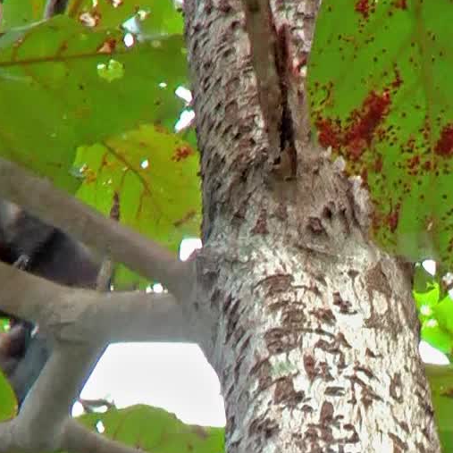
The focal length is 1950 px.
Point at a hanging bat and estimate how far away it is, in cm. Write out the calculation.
Pixel: (31, 257)
Opposite edges: (20, 207), (20, 404)
Apparent size = 404 − 207 = 197 px
True size ≈ 24.7 cm
Distance = focal length × true size / apparent size = 1950 × 24.7 / 197 = 244.5 cm
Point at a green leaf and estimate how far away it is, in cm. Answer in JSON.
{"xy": [95, 76], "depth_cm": 208.5}
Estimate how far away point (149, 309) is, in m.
1.924
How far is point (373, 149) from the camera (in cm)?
184.6
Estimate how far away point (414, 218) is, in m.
1.874
